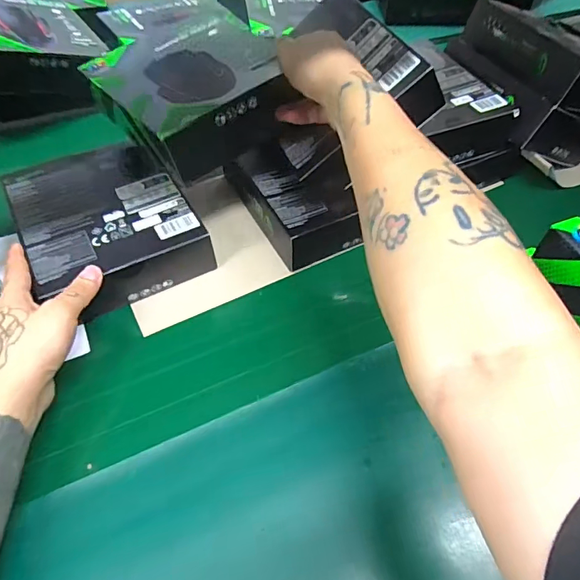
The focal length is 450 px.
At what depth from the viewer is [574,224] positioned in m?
0.29

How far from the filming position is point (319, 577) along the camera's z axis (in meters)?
0.33

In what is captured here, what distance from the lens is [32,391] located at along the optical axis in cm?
33.5

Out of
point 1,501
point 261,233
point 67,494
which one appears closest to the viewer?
point 1,501

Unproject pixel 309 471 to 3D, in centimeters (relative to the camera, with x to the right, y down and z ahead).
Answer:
(1.7, 14.7, 35.9)

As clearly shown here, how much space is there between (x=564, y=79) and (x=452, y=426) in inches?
18.61

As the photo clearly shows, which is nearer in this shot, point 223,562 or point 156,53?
point 223,562

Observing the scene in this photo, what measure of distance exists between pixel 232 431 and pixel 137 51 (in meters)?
0.39

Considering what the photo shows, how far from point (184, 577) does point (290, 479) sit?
9.7 centimetres

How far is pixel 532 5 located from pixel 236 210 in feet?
2.52

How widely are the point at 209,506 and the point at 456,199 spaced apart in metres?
0.28

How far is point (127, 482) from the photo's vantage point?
342 millimetres

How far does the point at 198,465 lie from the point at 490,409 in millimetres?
240

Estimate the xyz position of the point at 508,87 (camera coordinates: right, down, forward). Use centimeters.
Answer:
(26.9, -24.8, 52.9)

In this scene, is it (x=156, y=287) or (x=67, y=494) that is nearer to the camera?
(x=67, y=494)

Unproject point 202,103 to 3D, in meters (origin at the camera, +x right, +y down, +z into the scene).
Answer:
(-0.073, -0.158, 0.387)

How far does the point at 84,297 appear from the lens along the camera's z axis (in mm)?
387

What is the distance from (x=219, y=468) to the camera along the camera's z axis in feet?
1.15

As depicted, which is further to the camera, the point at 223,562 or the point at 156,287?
the point at 156,287

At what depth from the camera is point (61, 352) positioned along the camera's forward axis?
354mm

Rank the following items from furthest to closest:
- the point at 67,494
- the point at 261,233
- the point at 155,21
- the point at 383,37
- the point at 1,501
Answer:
the point at 155,21
the point at 261,233
the point at 383,37
the point at 67,494
the point at 1,501

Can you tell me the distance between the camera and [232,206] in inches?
21.04

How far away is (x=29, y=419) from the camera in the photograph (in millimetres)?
336
